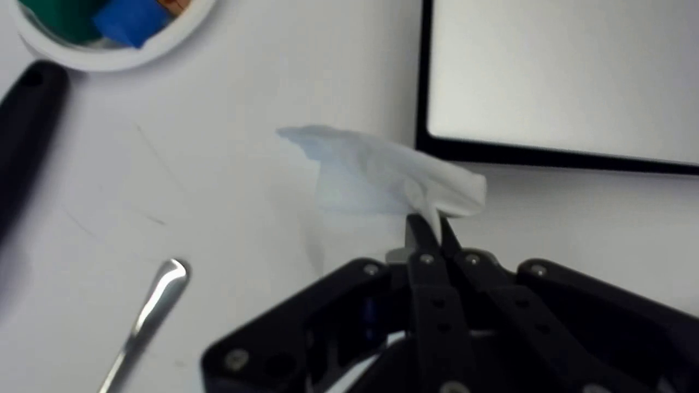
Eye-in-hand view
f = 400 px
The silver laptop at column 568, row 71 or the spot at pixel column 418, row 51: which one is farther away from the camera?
the spot at pixel column 418, row 51
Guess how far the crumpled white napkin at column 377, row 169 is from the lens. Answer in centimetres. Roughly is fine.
about 17 centimetres
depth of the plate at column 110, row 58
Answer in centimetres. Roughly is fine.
about 25 centimetres
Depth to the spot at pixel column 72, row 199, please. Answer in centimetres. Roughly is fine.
about 25 centimetres
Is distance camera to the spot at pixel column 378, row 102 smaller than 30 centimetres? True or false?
true
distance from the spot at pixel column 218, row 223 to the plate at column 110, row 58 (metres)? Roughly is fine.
about 0.12 metres
